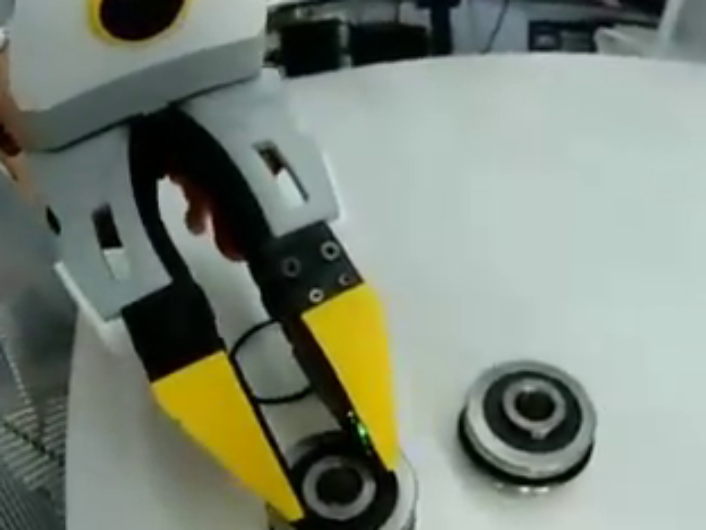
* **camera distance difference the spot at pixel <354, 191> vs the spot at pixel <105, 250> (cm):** 17
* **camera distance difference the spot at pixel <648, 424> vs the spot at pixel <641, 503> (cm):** 2
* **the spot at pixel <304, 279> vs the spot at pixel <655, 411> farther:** spot at pixel <655, 411>
